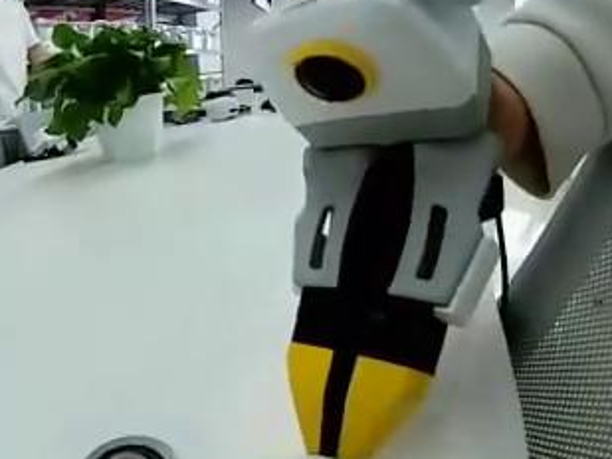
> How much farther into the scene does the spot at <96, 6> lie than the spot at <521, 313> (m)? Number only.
2.603
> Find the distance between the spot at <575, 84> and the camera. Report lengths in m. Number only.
0.179
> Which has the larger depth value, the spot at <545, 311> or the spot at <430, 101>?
spot at <545, 311>
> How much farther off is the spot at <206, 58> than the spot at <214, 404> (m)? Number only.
3.814
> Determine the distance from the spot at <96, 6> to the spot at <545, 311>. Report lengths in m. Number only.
3.787
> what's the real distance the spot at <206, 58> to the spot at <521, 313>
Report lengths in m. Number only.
4.329
